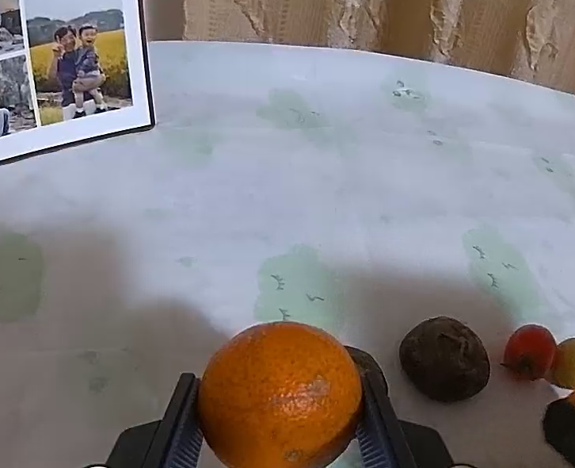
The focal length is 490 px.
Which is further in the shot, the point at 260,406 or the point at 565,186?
the point at 565,186

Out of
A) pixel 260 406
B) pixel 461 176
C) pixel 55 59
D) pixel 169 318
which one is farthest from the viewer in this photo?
pixel 461 176

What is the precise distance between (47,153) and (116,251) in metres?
0.115

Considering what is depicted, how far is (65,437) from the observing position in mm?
163

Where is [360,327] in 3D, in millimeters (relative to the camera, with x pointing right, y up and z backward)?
(34, -43, -222)

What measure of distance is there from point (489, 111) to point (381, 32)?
0.328 metres

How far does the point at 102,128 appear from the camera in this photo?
12.39 inches

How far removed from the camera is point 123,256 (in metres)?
0.238

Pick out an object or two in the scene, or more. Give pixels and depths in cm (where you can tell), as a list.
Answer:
- orange [279,400]: 9.6 cm
- dark fruit [370,363]

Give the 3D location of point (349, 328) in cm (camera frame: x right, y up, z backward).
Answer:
(2.9, -4.3, -22.1)

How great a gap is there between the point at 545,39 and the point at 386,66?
35.1 centimetres

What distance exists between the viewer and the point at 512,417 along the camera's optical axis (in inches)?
7.50

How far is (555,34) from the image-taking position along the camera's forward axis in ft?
2.301

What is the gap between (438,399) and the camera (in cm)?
19.2

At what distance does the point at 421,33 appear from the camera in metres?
0.602

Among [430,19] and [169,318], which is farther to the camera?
[430,19]

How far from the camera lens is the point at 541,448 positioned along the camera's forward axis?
0.179m

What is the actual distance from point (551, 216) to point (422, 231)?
0.112m
